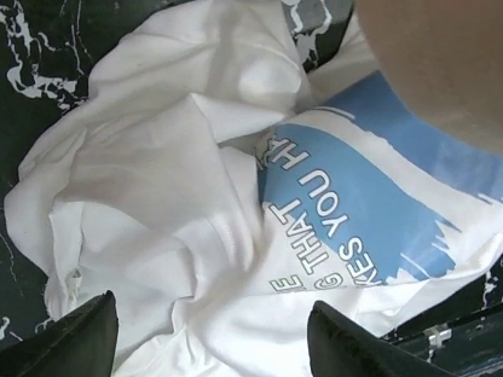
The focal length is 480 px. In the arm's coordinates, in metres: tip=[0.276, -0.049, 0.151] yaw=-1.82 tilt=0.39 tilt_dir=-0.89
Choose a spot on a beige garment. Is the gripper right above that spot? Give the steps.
Beige garment: at (491, 42)
Going straight down, the gripper lands at: (184, 236)
Offset right in the picture: about 0.060 m
Offset up in the picture: about 0.078 m
Picture right, in the arm's axes = (cos(yaw), sin(yaw)) = (cos(-1.82), sin(-1.82)) = (-0.247, -0.969)
Picture up, in the arm's axes = (-sin(yaw), cos(yaw)) = (0.969, -0.247)
Move = offset right * picture right + offset up * picture up = 0.060 * (-0.247, -0.969) + 0.078 * (0.969, -0.247) = (0.061, -0.077) m
Goal = tip + move = (0.276, -0.049) + (0.061, -0.077) = (0.337, -0.126) m
Distance to move = sqrt(0.061^2 + (-0.077)^2) = 0.098 m
Lined up (within 0.02 m)? 0.098 >= 0.02, so no
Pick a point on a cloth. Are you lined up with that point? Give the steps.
Cloth: at (136, 201)
Going straight down, the gripper lands at: (184, 236)
Offset right in the picture: about -0.018 m
Offset up in the picture: about 0.020 m
Picture right, in the arm's axes = (cos(yaw), sin(yaw)) = (cos(-1.82), sin(-1.82)) = (-0.247, -0.969)
Picture up, in the arm's axes = (-sin(yaw), cos(yaw)) = (0.969, -0.247)
Move = offset right * picture right + offset up * picture up = -0.018 * (-0.247, -0.969) + 0.020 * (0.969, -0.247) = (0.024, 0.013) m
Goal = tip + move = (0.276, -0.049) + (0.024, 0.013) = (0.300, -0.036) m
Distance to move = sqrt(0.024^2 + 0.013^2) = 0.027 m
Lined up (within 0.02 m)? 0.027 >= 0.02, so no
